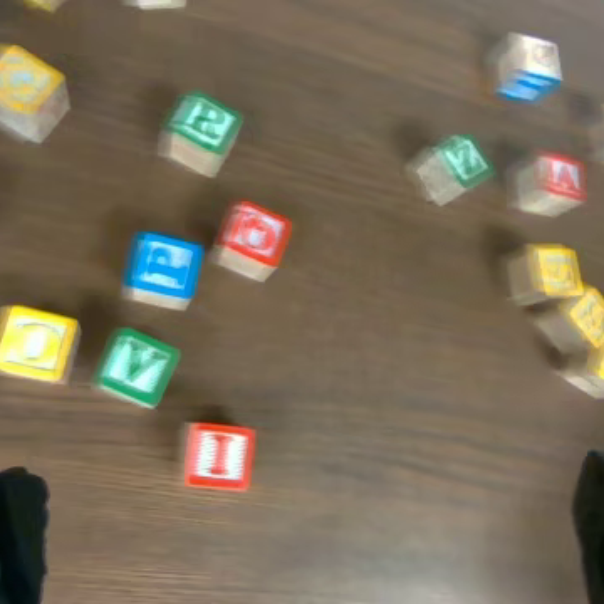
so is the wooden block at (249, 250) left of the tool tip or what Answer: yes
What lateral correction lines the TCP up with the yellow-faced cube at (544, 267)? Roughly is fine. Reply in plain English. Answer: The off-center distance of the yellow-faced cube at (544, 267) from the gripper centerline is 6 inches right.
Going 10 inches along the direction the fingers point: short of the green cube at (141, 359) still? Answer: no
Please estimate how far the yellow-faced cube at (544, 267) lies ahead of the gripper tips along its pointing axis. Roughly is fine. Reply in plain English. Answer: Along the tool axis, the yellow-faced cube at (544, 267) sits beyond the tool tip by 10 inches.
How much left-right adjustment before the fingers are lined up with the green cube at (141, 359)? Roughly is fine. Reply in plain English. Answer: The side offset from the fingertips to the green cube at (141, 359) works out to 3 inches left.
